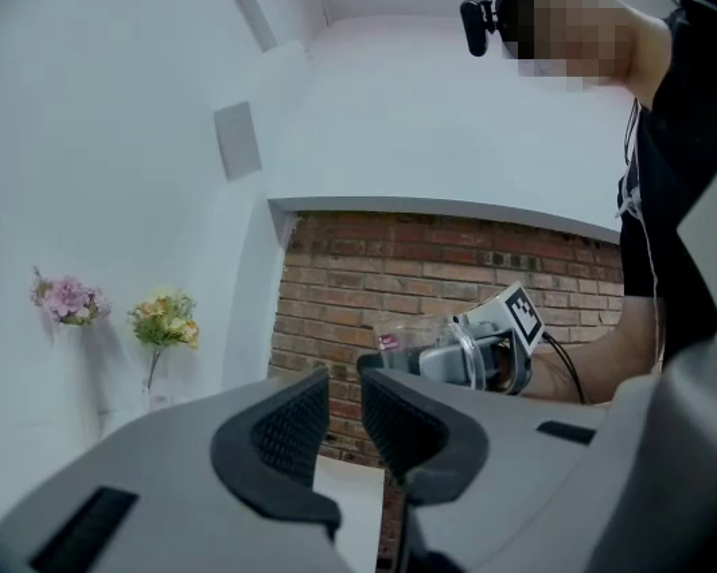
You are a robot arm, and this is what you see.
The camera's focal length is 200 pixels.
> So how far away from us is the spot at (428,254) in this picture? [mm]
628
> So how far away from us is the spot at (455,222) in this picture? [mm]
630
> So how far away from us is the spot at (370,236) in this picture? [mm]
663
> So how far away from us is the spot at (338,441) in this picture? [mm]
573
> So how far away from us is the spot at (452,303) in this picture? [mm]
596
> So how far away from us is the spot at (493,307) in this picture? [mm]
187
